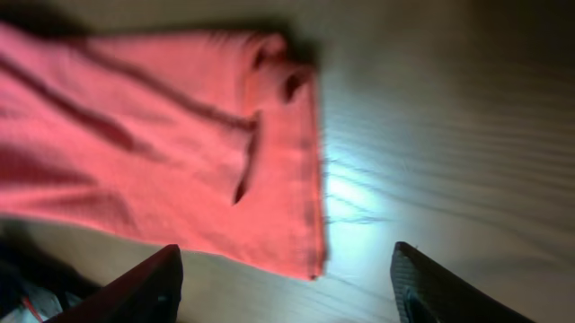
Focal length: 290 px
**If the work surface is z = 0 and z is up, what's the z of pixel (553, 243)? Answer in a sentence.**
Pixel (553, 243) is 0.0 inches above the work surface.

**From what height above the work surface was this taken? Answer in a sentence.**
The camera is 6.1 inches above the work surface.

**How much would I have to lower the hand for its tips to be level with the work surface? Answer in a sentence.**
The fingertips are 3.5 inches off the work surface.

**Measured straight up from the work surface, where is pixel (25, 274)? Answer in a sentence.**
Measured up from the work surface, pixel (25, 274) is at 0.7 inches.

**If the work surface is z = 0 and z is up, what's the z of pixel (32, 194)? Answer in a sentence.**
Pixel (32, 194) is 0.7 inches above the work surface.

